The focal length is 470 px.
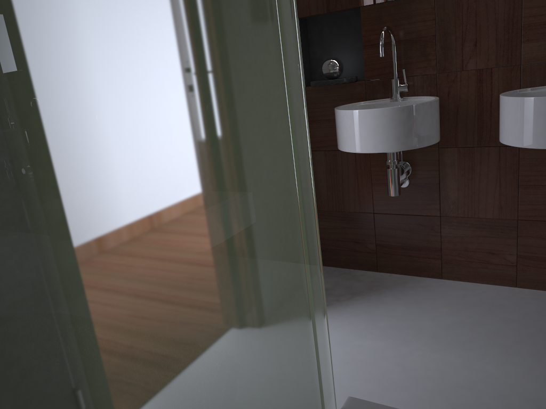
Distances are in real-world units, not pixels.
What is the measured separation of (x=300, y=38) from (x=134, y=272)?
204 cm

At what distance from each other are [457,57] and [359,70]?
0.48m

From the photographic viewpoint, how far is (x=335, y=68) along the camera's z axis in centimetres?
216

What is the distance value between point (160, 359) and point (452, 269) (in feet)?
6.54

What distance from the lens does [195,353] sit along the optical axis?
1.68ft

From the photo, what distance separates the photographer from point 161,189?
1.51 ft

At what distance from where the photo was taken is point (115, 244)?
16.3 inches

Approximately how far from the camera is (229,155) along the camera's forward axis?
0.55 m

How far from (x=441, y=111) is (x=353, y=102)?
0.40 metres

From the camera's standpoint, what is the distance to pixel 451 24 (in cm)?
191

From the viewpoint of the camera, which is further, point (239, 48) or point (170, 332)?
point (239, 48)

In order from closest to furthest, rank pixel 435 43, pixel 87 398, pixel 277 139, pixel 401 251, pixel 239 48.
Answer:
1. pixel 87 398
2. pixel 239 48
3. pixel 277 139
4. pixel 435 43
5. pixel 401 251

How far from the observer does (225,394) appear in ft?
1.85

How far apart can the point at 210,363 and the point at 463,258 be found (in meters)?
1.89

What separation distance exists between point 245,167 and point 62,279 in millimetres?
269

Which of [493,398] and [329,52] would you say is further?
[329,52]

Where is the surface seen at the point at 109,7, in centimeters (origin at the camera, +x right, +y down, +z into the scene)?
(-14, -17, 40)

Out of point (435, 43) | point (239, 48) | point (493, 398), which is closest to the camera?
point (239, 48)

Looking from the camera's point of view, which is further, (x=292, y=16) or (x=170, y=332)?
(x=292, y=16)

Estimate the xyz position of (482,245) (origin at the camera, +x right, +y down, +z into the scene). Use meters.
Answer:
(0.93, 0.18, 2.11)

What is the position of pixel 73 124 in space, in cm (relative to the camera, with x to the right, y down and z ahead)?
(-16, -6, 37)

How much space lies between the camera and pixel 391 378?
1603mm

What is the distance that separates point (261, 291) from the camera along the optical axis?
2.05 feet
